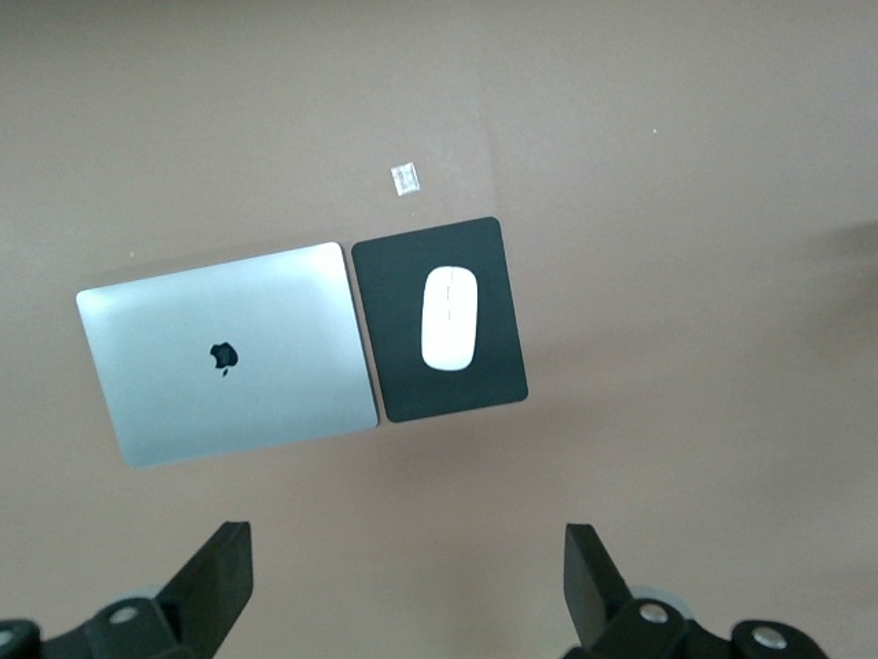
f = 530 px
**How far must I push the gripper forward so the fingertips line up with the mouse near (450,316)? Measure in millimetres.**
~426 millimetres

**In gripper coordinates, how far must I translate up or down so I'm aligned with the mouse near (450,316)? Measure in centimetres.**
up: 4.6 centimetres

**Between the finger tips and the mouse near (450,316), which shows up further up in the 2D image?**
the mouse near (450,316)

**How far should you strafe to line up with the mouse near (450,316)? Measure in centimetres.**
right: 1.8 centimetres

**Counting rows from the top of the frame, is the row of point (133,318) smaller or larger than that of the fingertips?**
smaller

